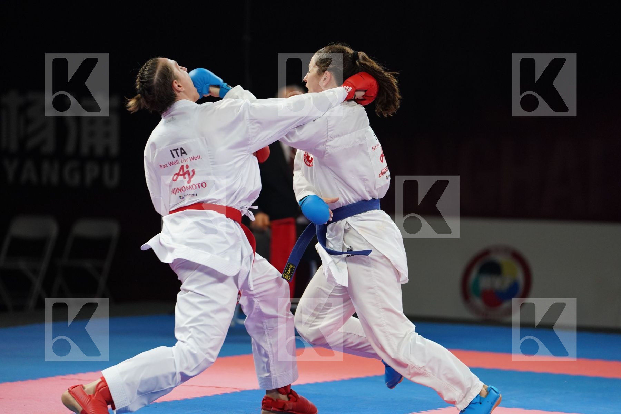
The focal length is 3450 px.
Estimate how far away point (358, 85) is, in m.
13.345
